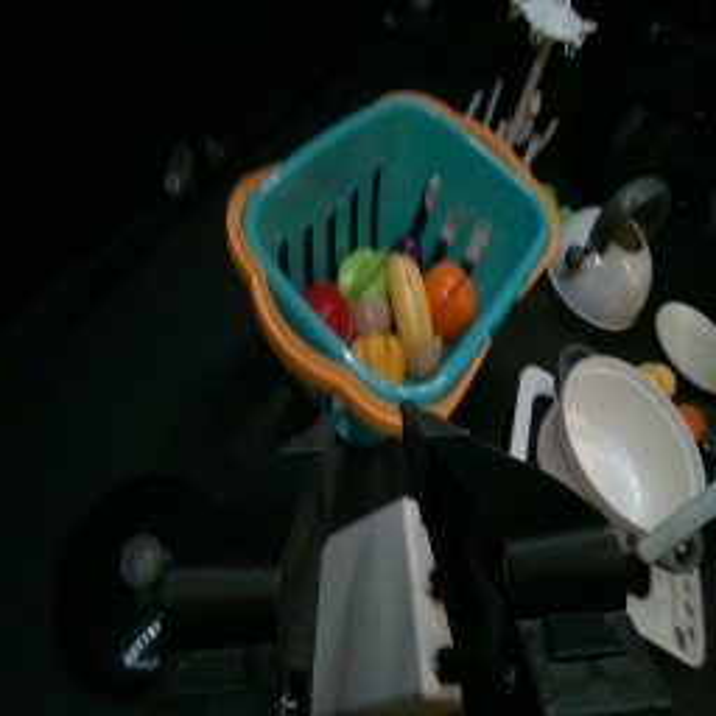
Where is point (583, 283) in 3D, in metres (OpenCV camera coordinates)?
(0.280, -0.073, 0.545)

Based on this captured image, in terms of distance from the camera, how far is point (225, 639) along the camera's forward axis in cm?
6.9

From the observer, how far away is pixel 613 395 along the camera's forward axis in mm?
436

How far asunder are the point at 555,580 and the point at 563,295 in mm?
549

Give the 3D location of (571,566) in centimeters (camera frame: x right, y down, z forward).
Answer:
(3.5, 2.5, 7.1)

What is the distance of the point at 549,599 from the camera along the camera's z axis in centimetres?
7.1

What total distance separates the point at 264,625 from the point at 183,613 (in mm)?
13

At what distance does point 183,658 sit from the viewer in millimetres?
68

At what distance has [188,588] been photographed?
7.0 centimetres

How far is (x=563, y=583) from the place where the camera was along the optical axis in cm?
7.1

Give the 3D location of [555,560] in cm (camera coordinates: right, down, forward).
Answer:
(3.2, 2.5, 7.1)

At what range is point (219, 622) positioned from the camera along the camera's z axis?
0.069m

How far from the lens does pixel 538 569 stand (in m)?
0.071

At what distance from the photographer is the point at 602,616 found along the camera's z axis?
0.233ft
